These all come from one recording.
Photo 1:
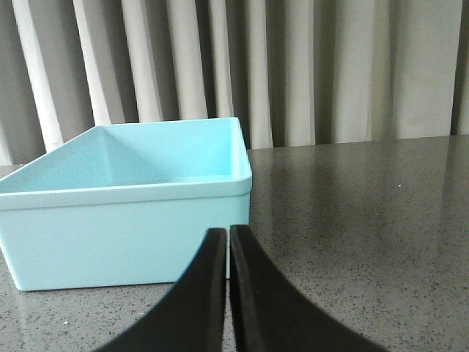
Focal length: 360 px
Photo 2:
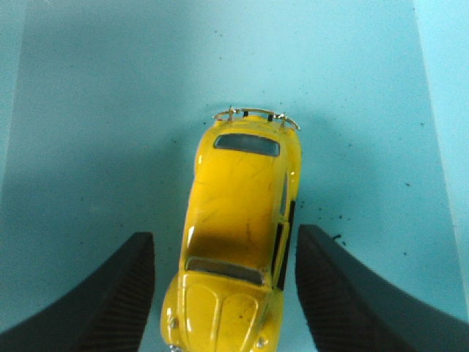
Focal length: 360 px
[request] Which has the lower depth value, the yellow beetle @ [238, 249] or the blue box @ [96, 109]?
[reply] the yellow beetle
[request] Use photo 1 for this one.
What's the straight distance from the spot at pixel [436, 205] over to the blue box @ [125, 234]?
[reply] 0.383 m
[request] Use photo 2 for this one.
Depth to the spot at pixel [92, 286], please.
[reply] 0.080 m
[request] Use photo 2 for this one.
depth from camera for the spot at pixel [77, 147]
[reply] 0.192 m
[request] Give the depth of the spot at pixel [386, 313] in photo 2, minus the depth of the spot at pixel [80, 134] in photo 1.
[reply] -0.729 m
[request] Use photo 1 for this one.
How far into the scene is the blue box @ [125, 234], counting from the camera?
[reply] 0.315 m
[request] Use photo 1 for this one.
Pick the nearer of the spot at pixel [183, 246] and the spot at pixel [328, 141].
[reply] the spot at pixel [183, 246]
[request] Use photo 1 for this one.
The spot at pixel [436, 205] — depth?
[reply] 0.463 m
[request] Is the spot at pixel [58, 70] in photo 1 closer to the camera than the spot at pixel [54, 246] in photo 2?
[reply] no
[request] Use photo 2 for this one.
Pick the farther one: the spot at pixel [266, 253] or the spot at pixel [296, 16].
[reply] the spot at pixel [296, 16]
